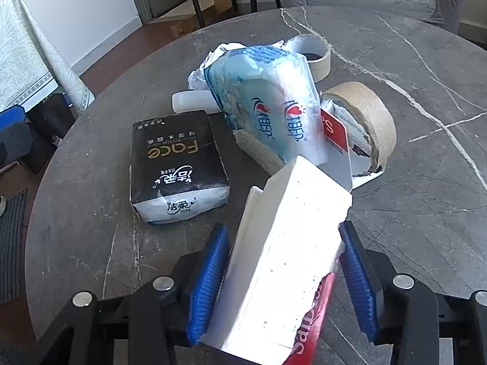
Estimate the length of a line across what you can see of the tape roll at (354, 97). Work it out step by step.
Physical size ≈ 4.4 cm
Edge pixels: (342, 83), (389, 155)
Apparent size = sqrt((389 - 342)^2 + (155 - 83)^2) = 86 px
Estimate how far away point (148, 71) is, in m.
0.286
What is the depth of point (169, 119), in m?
0.174
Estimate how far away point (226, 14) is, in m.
1.592
